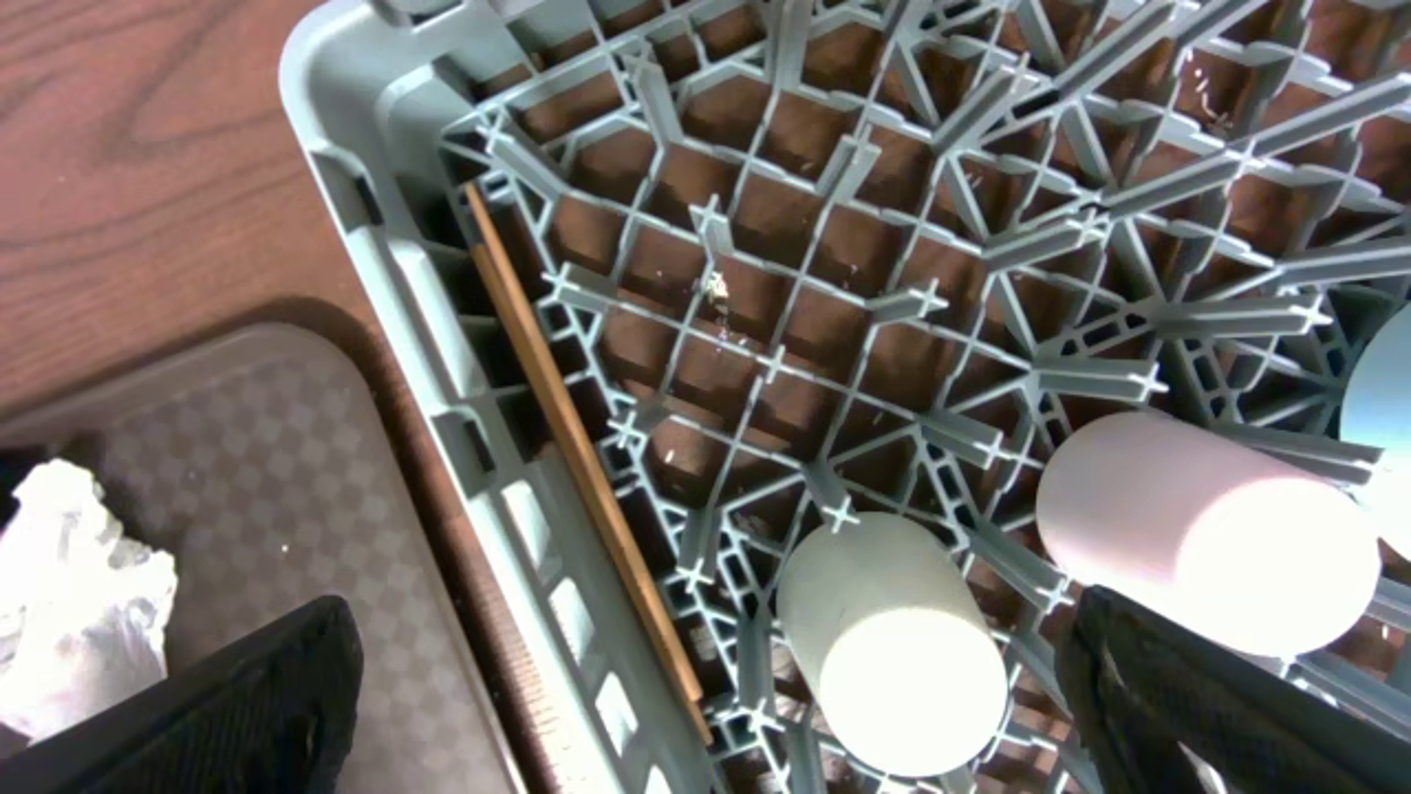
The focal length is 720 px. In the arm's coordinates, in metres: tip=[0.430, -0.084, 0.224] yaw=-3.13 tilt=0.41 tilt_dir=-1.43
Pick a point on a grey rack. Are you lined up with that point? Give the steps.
Grey rack: pixel (1213, 327)
Going straight down, the gripper lands at: (729, 463)
Offset right in the image ~ 0.186 m
Offset up in the image ~ 0.059 m
Image right, in the arm's axes = (cos(yaw), sin(yaw)) = (cos(-3.13), sin(-3.13)) = (-1.000, -0.012)
Image up, in the arm's axes = (-sin(yaw), cos(yaw)) = (0.012, -1.000)
Move = offset right * image right + offset up * image up = 0.186 * (-1.000, -0.012) + 0.059 * (0.012, -1.000) = (-0.185, -0.061) m
New position = tip + move = (0.430, -0.084) + (-0.185, -0.061) = (0.245, -0.145) m
Length of the move = sqrt((-0.185)**2 + (-0.061)**2) = 0.195 m
Lined up (within 0.02 m)? 0.195 >= 0.02, so no
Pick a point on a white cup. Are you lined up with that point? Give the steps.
White cup: pixel (878, 614)
Going straight down, the gripper lands at: (729, 463)
Offset right in the image ~ 0.049 m
Offset up in the image ~ -0.035 m
Image right, in the arm's axes = (cos(yaw), sin(yaw)) = (cos(-3.13), sin(-3.13)) = (-1.000, -0.012)
Image up, in the arm's axes = (-sin(yaw), cos(yaw)) = (0.012, -1.000)
Move = offset right * image right + offset up * image up = 0.049 * (-1.000, -0.012) + (-0.035) * (0.012, -1.000) = (-0.049, 0.034) m
New position = tip + move = (0.430, -0.084) + (-0.049, 0.034) = (0.381, -0.050) m
Length of the move = sqrt((-0.049)**2 + 0.034**2) = 0.060 m
Lined up (within 0.02 m)? 0.060 >= 0.02, so no
